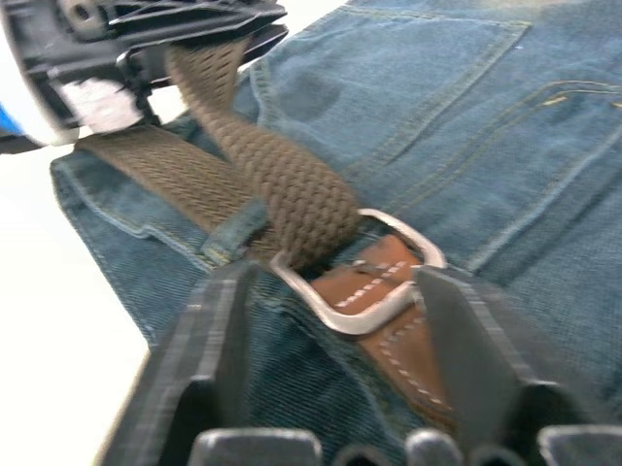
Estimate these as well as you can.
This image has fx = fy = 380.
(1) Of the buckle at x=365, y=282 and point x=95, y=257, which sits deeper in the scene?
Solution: point x=95, y=257
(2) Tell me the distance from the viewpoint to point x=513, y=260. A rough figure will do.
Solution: 12 cm
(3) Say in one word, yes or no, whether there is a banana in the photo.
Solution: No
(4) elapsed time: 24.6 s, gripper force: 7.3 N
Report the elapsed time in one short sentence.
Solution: The elapsed time is 24.6 s.
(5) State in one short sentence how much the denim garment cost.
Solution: I can't tell from the photo how much the denim garment cost.
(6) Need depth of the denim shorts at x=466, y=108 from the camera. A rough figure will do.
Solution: 19 cm
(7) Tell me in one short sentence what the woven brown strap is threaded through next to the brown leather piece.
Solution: The woven brown strap is threaded through a metal buckle.
